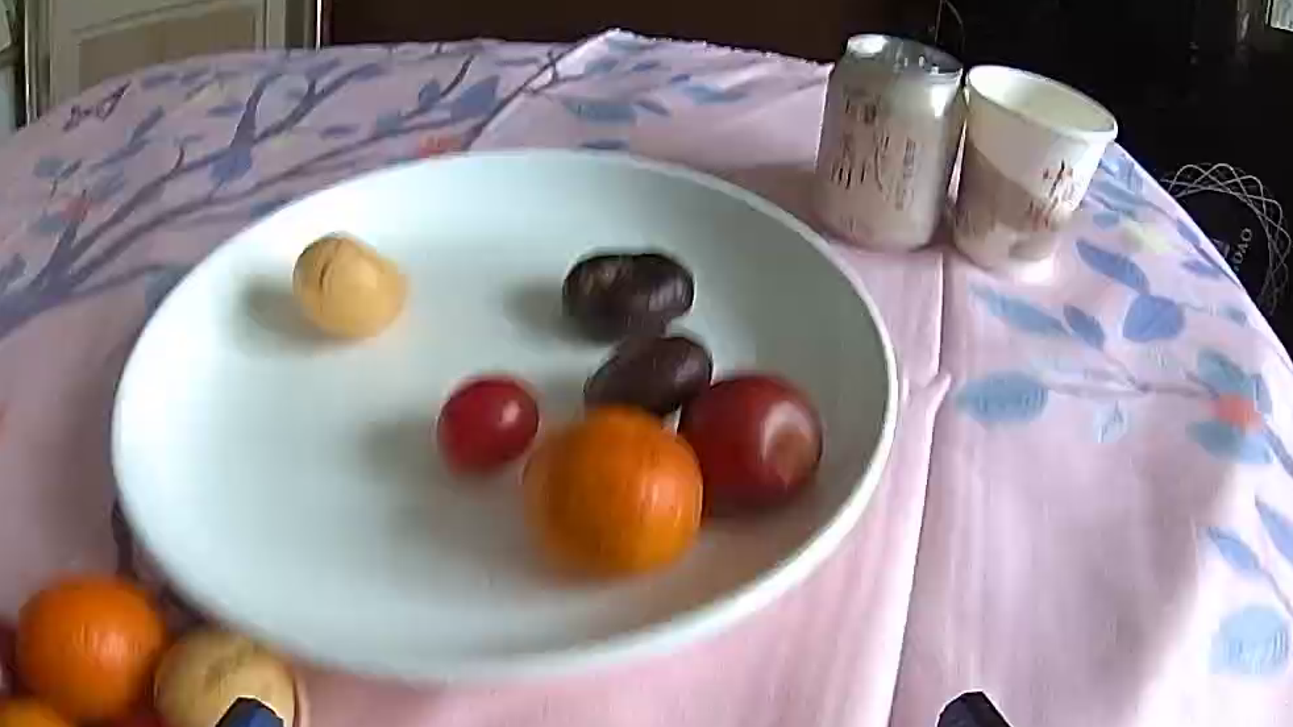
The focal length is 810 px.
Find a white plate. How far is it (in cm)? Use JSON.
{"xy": [294, 528], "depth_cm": 23.2}
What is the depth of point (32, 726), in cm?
15.7
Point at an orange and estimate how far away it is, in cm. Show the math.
Location: (616, 489)
Edge pixels: (604, 407), (627, 577)
Size in the image = √((627 − 604)² + (577 − 407)²) = 172 px
Real size ≈ 4.3 cm
Distance = focal length × real size ÷ size in the image = 810 × 4.3 ÷ 172 = 20.2 cm
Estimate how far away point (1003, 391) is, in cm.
28.4
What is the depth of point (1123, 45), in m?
0.79
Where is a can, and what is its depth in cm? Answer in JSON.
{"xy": [886, 140], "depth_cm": 31.7}
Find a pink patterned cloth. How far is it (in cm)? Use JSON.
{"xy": [1071, 502], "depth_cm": 24.5}
